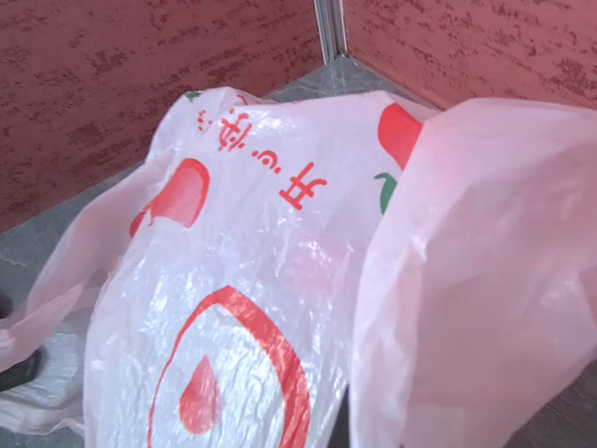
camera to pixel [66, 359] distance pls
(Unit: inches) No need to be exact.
9 inches
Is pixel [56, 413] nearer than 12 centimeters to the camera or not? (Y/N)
N
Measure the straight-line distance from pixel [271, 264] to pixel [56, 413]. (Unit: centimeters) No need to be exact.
17 centimeters
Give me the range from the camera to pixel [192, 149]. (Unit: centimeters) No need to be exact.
21 centimeters
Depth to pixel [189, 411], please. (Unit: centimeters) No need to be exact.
14 centimeters
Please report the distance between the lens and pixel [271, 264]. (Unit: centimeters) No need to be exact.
14 centimeters
